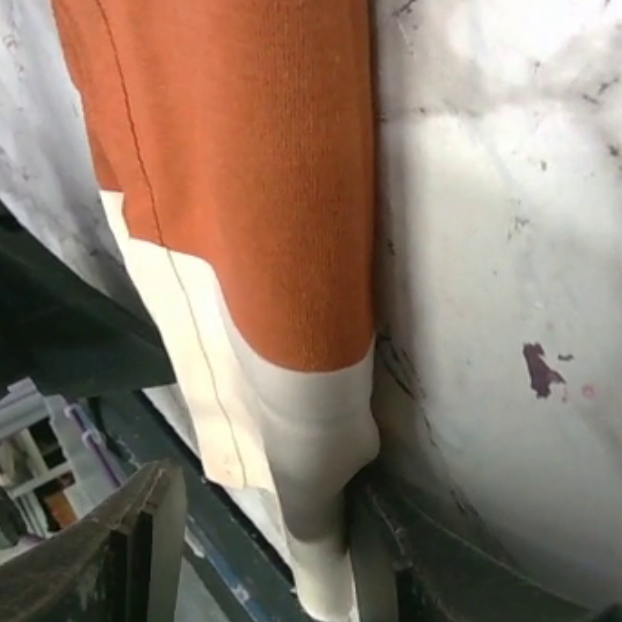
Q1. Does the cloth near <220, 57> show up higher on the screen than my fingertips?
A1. yes

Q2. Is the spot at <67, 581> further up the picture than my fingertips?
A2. no

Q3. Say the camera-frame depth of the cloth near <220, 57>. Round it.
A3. about 9 cm

